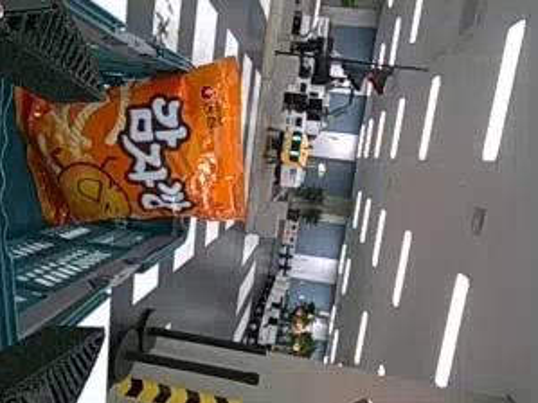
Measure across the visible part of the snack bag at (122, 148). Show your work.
True size ≈ 21.6 cm
Edges: (29, 157), (239, 138)
Apparent size = √((239 - 29)² + (157 - 138)²) = 211 px
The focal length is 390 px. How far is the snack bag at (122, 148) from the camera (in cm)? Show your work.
Distance from the camera = focal length × true size / apparent size = 390 × 21.6 / 211 = 39.9 cm
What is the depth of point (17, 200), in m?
0.393
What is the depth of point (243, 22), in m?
4.462
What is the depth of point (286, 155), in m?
6.914
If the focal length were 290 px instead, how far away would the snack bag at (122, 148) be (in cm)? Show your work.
Distance from the camera = focal length × true size / apparent size = 290 × 21.6 / 211 = 29.7 cm
